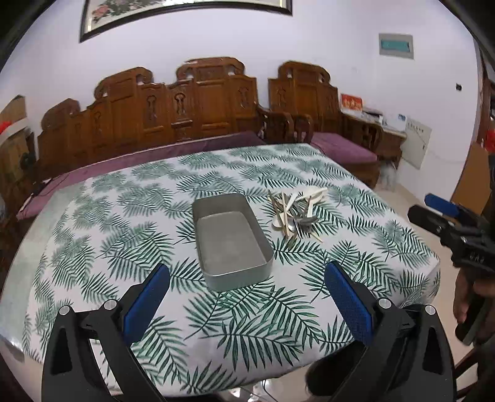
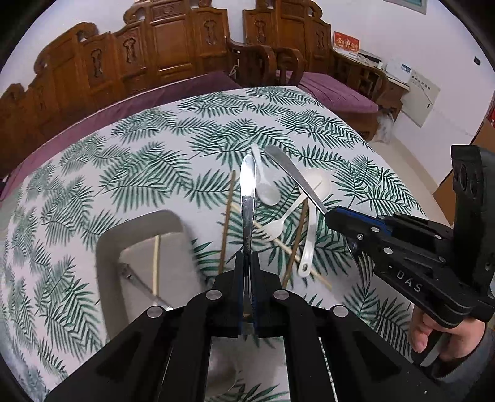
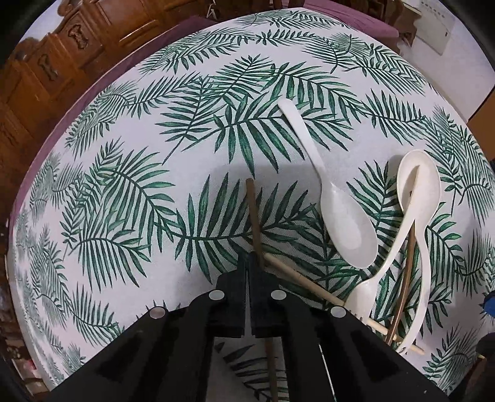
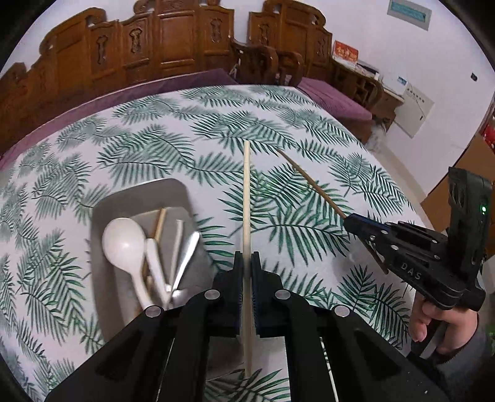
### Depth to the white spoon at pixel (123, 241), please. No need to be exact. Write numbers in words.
Seven inches

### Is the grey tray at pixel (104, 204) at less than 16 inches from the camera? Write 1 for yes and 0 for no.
1

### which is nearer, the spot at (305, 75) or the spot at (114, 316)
The spot at (114, 316)

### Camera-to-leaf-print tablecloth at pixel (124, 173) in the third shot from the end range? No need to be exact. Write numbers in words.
Twelve inches

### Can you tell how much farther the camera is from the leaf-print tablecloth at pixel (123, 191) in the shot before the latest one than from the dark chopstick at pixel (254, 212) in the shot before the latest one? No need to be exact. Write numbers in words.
One inch

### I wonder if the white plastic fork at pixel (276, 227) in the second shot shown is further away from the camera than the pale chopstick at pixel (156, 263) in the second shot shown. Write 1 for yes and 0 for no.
1

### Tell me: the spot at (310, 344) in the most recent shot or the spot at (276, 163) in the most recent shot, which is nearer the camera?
The spot at (310, 344) in the most recent shot

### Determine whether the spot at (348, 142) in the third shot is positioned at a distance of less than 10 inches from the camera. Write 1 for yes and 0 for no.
1

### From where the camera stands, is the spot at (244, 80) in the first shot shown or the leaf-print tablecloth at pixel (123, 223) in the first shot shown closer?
The leaf-print tablecloth at pixel (123, 223) in the first shot shown

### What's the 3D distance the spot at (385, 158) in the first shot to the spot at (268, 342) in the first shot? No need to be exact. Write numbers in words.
Seventy-five inches

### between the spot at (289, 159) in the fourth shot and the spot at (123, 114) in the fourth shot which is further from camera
The spot at (123, 114) in the fourth shot

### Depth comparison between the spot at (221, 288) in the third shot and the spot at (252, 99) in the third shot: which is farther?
The spot at (252, 99) in the third shot

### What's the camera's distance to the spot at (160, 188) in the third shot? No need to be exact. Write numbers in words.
Six inches

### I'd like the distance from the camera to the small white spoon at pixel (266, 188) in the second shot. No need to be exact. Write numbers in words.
Twelve inches

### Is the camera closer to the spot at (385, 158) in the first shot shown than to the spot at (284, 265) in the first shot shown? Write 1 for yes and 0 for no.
0

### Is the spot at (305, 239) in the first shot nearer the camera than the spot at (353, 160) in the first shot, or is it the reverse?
The spot at (305, 239) in the first shot

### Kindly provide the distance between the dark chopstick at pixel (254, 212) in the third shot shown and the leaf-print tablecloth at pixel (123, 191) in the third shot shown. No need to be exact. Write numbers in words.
Five inches

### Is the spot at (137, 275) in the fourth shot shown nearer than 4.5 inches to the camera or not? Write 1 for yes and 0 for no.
0

